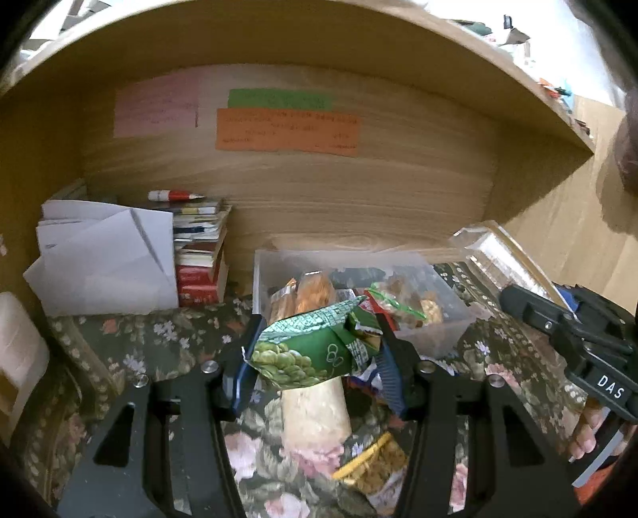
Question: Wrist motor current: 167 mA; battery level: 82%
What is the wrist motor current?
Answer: The wrist motor current is 167 mA.

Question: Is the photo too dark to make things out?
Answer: No, there is enough light to see the objects clearly.

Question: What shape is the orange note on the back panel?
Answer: The orange note is rectangular.

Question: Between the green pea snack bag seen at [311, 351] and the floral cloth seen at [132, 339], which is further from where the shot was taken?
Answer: The floral cloth, I'd say.

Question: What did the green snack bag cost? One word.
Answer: Unknown

